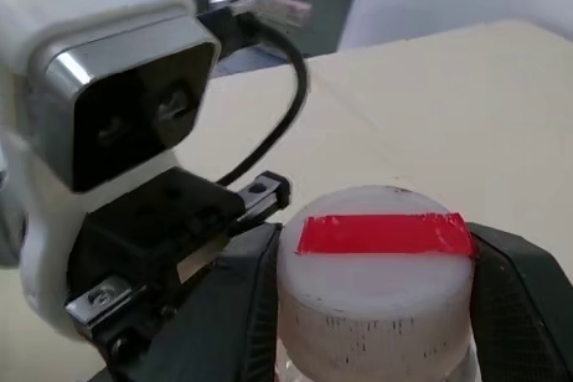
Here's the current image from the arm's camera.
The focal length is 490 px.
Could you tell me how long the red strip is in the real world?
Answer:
That's around 31 millimeters.
